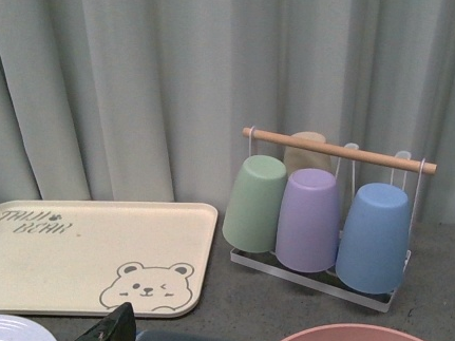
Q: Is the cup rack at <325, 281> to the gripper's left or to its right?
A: right
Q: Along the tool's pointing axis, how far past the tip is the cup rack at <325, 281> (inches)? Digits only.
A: 13.9
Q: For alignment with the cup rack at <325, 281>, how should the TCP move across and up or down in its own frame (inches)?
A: 2.7 right and 10.6 down
